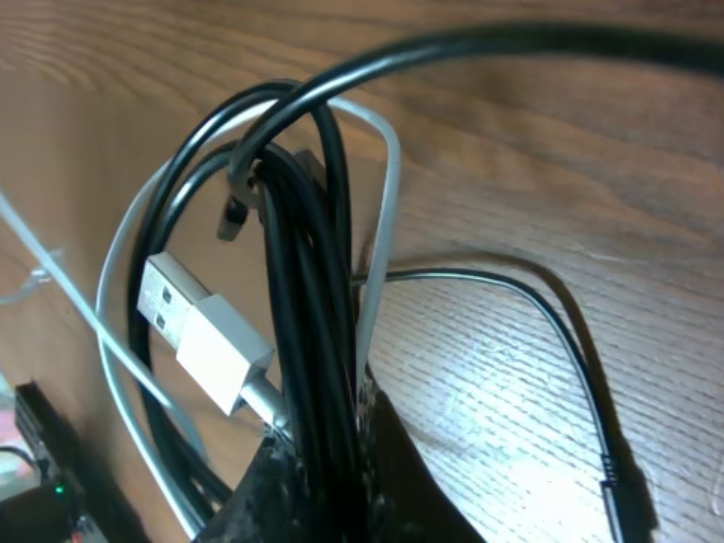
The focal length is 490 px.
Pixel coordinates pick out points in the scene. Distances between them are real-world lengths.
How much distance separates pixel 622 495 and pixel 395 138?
16.8 centimetres

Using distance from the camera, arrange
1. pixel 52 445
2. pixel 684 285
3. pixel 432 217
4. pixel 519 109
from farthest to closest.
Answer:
1. pixel 52 445
2. pixel 432 217
3. pixel 519 109
4. pixel 684 285

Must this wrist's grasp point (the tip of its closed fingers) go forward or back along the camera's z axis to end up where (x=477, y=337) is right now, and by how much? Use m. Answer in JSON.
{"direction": "forward", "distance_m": 0.119}

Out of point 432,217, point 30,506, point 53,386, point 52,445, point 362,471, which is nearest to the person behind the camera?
point 362,471

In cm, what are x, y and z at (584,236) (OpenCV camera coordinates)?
(8.0, -1.3, 18.3)

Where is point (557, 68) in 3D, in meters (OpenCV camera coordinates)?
(0.071, -0.074, 0.183)

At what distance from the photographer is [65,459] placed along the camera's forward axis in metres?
0.51

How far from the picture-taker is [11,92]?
0.55 m

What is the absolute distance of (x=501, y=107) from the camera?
0.20 meters

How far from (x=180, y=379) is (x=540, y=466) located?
274mm

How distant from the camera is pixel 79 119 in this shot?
440 mm

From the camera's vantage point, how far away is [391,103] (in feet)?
0.75

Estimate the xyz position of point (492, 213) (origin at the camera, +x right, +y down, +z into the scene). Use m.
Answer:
(0.053, -0.024, 0.203)

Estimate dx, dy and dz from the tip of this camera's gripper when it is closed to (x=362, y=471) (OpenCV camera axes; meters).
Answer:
(0.008, -0.005, -0.024)

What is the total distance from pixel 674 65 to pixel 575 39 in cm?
3.3

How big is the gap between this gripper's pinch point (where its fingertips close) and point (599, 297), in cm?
13.0

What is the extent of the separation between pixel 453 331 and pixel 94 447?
1.502 ft

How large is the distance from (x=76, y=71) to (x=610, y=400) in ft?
1.62

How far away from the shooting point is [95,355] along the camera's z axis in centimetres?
47.2

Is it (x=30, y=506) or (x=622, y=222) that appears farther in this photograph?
(x=30, y=506)

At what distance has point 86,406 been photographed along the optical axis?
500 mm

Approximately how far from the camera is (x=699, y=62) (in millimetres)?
158

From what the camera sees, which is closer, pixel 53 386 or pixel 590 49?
pixel 590 49

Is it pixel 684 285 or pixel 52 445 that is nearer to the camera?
pixel 684 285

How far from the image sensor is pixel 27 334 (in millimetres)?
605

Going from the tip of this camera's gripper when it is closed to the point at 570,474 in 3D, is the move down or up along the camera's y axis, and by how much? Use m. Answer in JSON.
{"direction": "down", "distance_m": 0.044}
